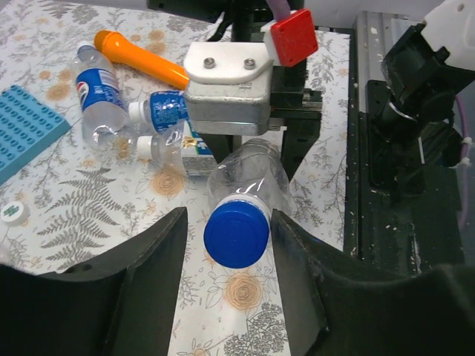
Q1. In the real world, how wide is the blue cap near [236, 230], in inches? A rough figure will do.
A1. ~1 inch.

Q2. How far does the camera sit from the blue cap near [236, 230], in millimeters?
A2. ~133 millimeters.

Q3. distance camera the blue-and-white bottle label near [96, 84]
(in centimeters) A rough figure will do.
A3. ~40 centimeters.

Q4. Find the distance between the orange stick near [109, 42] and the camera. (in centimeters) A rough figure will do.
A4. ~47 centimeters.

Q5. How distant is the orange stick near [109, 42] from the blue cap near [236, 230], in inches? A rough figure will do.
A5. ~18 inches.

